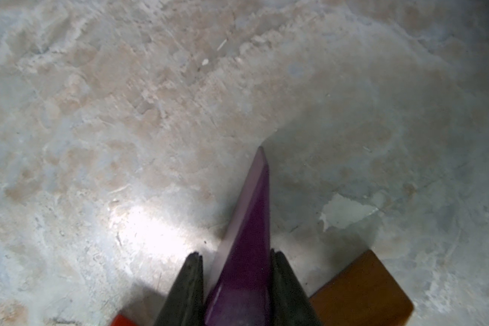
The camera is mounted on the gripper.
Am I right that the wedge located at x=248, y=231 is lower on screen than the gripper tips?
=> No
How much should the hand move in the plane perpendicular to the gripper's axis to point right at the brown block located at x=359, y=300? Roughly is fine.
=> Right by 5 centimeters, down by 0 centimeters
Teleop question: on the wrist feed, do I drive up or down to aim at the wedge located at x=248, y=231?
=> Up
